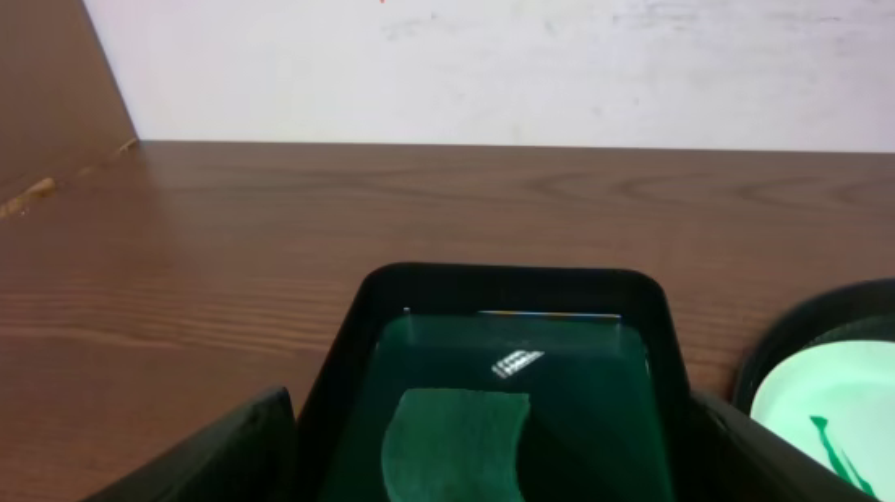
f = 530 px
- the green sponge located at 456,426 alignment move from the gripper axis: left 17 mm, down 150 mm
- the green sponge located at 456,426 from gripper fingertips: 205 mm
